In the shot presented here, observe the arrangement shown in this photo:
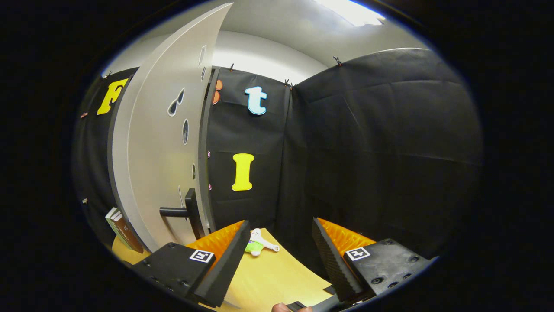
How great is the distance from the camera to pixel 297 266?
1.571 feet

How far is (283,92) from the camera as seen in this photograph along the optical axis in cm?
117.3

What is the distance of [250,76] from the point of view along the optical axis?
99.9 centimetres

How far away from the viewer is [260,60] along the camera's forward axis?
1102 millimetres

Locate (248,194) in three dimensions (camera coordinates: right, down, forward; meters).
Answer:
(-0.255, 0.297, 1.078)

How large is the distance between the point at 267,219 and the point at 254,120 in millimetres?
973

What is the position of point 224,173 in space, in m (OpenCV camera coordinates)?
(-0.409, 0.096, 0.978)

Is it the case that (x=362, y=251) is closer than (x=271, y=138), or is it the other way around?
(x=362, y=251)

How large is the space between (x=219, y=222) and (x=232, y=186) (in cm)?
36.5

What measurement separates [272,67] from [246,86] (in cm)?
49.8

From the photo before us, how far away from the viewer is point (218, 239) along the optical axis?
96 mm

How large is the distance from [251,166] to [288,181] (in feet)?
1.10

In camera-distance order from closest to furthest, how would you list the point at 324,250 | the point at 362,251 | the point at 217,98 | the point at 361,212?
the point at 362,251 → the point at 324,250 → the point at 361,212 → the point at 217,98

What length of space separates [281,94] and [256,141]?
1.865 ft

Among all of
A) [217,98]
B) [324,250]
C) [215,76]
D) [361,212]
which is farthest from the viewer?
[217,98]

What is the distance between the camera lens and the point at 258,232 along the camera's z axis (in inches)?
33.78

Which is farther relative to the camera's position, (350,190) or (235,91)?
(235,91)

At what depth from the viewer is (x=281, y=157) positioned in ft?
3.96

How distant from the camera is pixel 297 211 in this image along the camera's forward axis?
3.571 feet

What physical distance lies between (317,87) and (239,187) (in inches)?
40.94

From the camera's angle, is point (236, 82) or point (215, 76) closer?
point (215, 76)

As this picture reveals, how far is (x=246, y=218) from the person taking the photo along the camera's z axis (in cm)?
107.4

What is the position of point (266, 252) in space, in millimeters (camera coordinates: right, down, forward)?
(-73, 543, 592)
